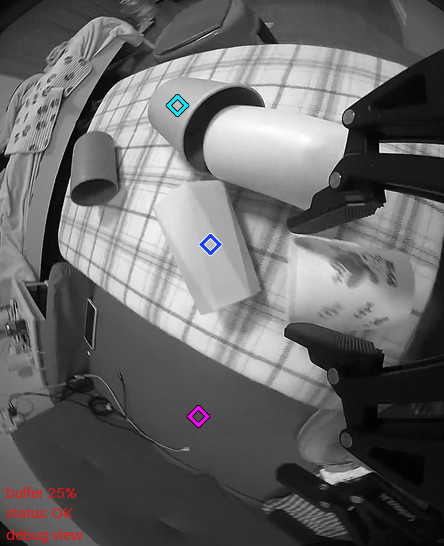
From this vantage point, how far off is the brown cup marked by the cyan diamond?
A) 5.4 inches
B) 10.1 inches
A
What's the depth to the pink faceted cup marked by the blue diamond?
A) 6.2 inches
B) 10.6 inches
A
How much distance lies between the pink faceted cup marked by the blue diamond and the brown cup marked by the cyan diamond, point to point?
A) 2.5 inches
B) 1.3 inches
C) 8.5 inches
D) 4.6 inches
D
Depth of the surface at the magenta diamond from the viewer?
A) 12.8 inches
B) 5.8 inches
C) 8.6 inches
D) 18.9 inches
D
